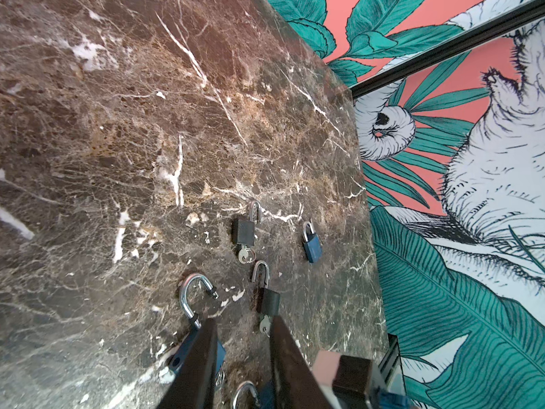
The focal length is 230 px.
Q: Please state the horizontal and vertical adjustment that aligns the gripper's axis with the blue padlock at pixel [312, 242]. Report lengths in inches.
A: right by 4.8 in, down by 5.7 in
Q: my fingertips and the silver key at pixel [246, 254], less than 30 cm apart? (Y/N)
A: Y
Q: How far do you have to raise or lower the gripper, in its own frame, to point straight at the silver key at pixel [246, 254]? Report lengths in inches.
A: down by 3.7 in
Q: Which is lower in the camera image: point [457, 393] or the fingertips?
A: point [457, 393]
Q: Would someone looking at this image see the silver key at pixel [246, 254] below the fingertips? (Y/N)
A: N
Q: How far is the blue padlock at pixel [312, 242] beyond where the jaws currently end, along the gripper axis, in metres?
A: 0.246 m
